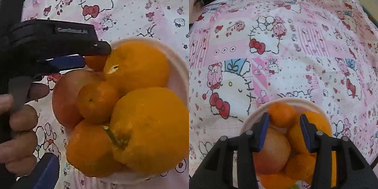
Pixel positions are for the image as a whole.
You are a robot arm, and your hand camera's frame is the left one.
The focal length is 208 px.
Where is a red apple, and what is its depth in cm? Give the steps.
Pixel: (66, 96)
Edge pixels: (59, 123), (82, 68)
Size in pixels = √((82 − 59)² + (123 − 68)²) = 60 px
True size ≈ 7.8 cm
Depth = focal length × true size ÷ size in pixels = 208 × 7.8 ÷ 60 = 27.0 cm
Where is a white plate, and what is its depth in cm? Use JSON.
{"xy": [186, 82], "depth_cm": 23.9}
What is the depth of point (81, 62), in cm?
27.8
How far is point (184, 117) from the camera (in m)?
0.18
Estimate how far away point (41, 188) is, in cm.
8.9
